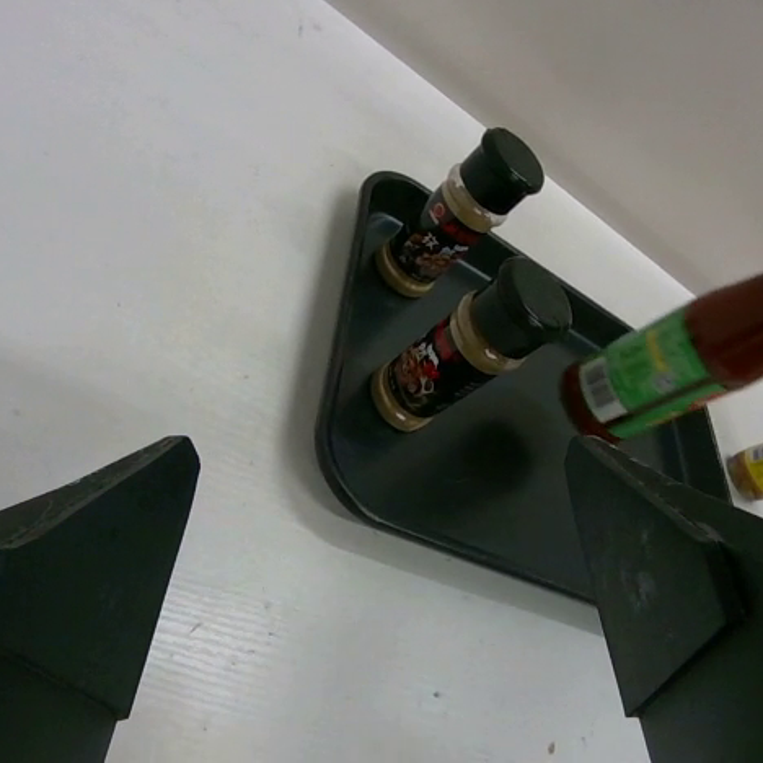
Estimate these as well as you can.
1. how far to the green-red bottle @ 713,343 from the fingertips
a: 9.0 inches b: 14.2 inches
a
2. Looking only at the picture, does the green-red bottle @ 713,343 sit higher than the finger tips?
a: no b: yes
b
